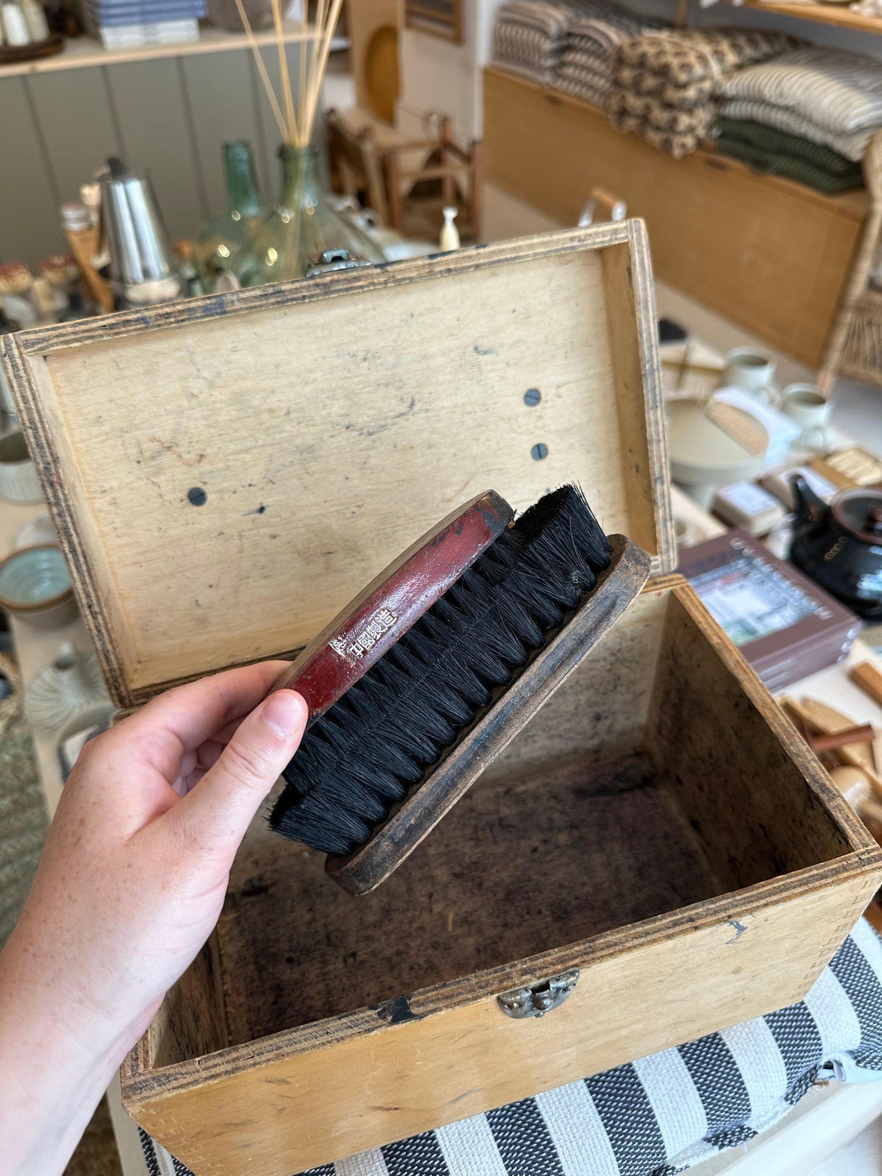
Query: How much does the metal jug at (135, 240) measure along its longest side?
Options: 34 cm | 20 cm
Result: 20 cm
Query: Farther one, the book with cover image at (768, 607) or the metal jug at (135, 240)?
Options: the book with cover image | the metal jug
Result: the metal jug
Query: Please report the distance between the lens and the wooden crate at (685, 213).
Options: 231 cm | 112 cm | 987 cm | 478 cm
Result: 231 cm
